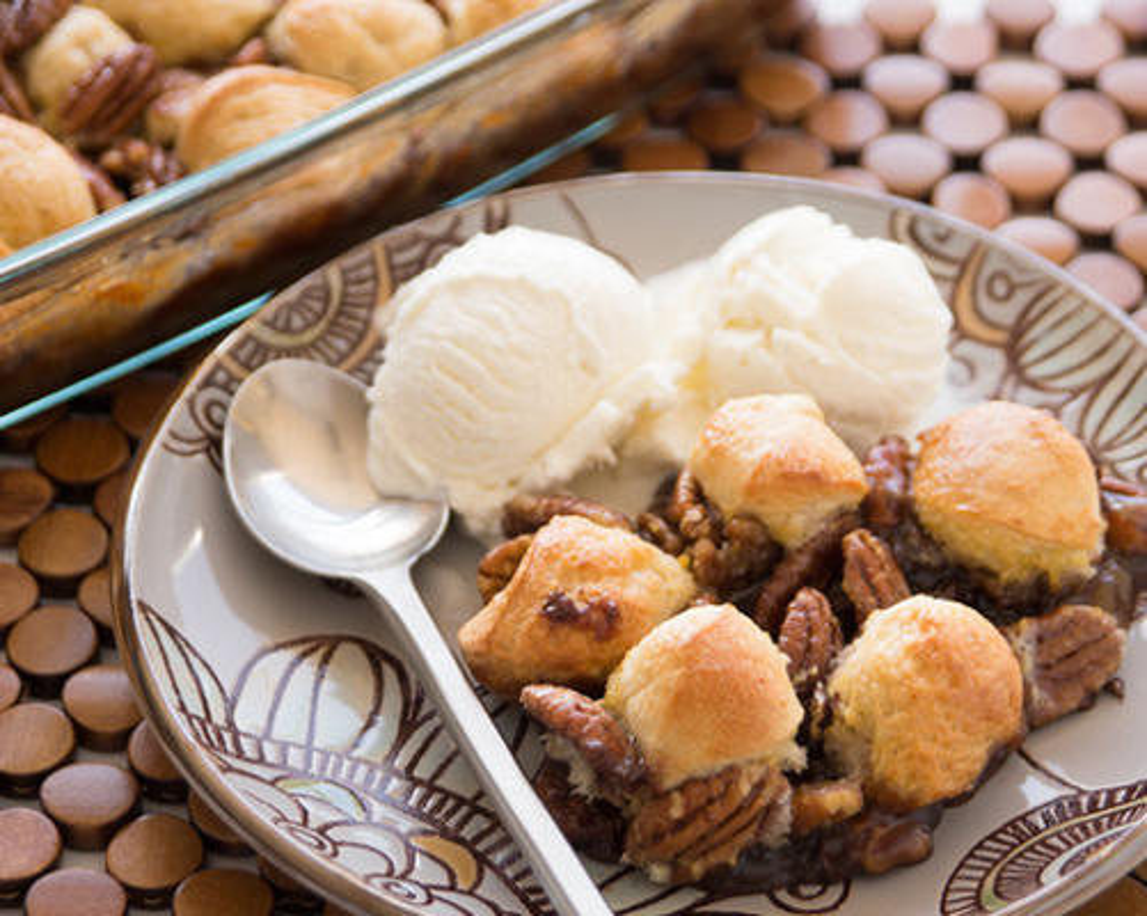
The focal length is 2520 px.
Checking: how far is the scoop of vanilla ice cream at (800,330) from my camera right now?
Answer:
Somewhere near 0.461 m.
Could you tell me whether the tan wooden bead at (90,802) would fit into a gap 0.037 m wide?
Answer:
Yep
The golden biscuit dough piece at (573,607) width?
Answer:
roughly 0.026 m
